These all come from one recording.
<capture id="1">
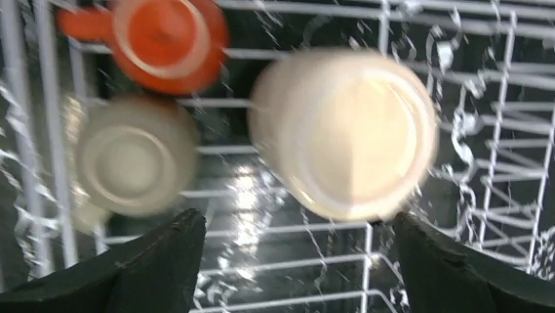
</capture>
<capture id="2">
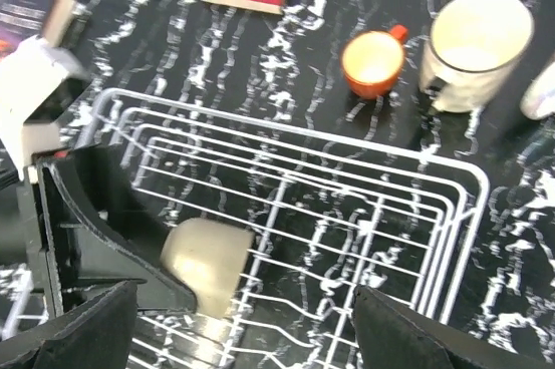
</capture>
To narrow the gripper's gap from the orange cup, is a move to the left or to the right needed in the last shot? right
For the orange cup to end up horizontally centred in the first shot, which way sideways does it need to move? right
